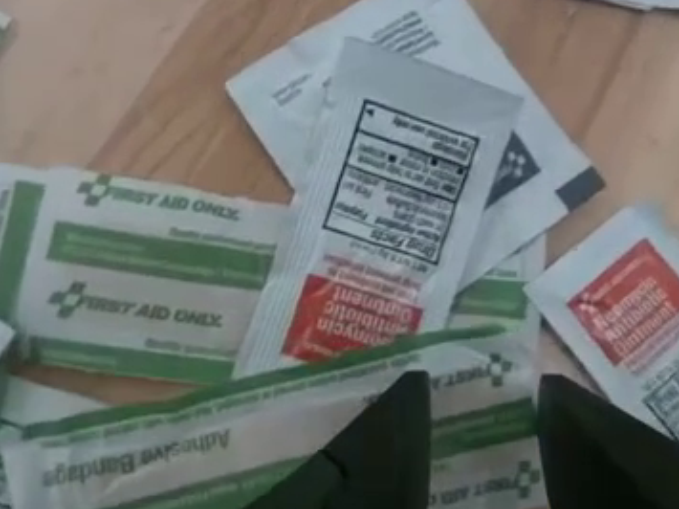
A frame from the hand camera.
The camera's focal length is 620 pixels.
Which would be the incorrect pick if the instruction was 'take the one on the left in this view', the green-and-white adhesive bandage packet located at <132, 257> or the red-headed white ointment packet located at <660, 337>? the red-headed white ointment packet
When the green-and-white adhesive bandage packet located at <132, 257> is dragged toward the photo's centre, which side of it leads, right or left? right
Is a small rightward camera yaw a good way to centre the red-headed white ointment packet located at <660, 337>? yes
